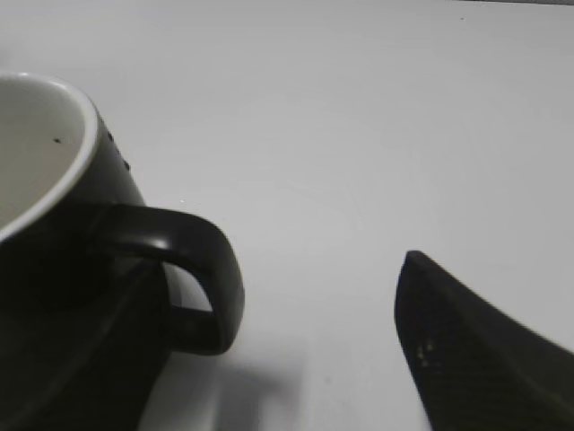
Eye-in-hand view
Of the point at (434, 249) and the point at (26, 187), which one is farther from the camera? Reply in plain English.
Seen from the camera, of the point at (26, 187) and the point at (434, 249) the further one is the point at (434, 249).

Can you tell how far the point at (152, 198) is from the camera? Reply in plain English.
The camera's distance to the point at (152, 198) comes out to 204 millimetres.

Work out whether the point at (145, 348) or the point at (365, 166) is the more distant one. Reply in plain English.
Between the point at (145, 348) and the point at (365, 166), the one lying at greater depth is the point at (365, 166).

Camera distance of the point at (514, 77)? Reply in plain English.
The distance between the lens and the point at (514, 77) is 270 millimetres.

